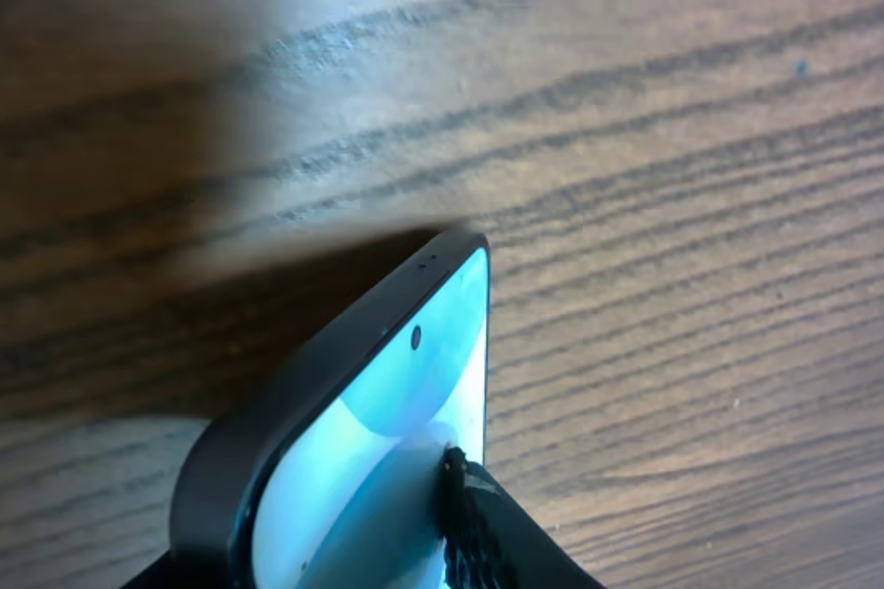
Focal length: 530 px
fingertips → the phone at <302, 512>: 4.4 cm
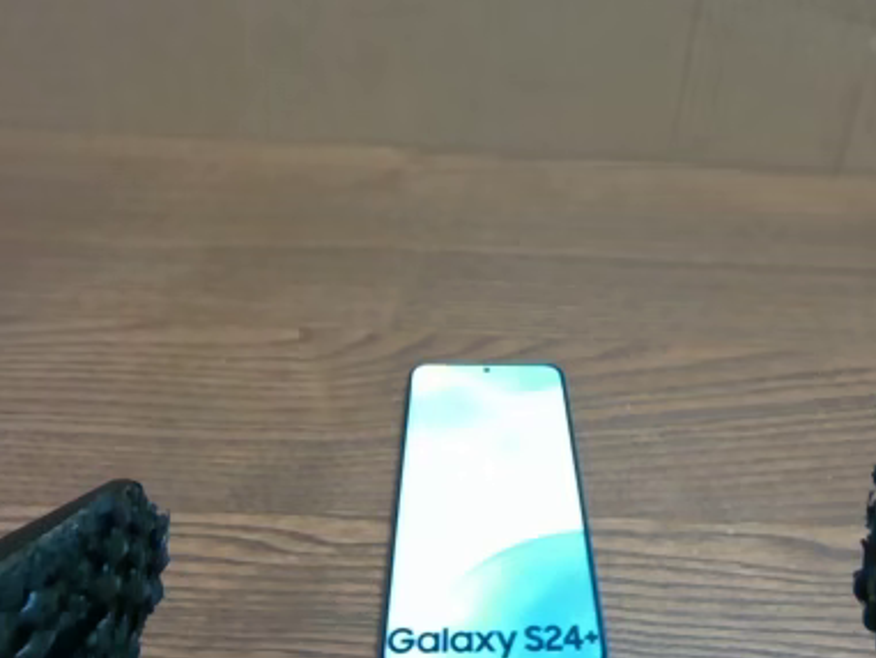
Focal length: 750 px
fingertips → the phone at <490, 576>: 19.2 cm
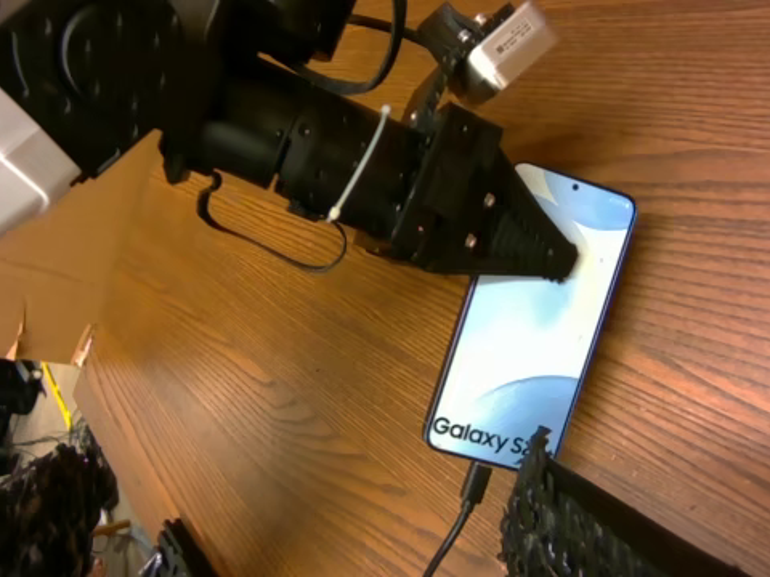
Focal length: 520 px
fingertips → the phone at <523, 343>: 21.4 cm
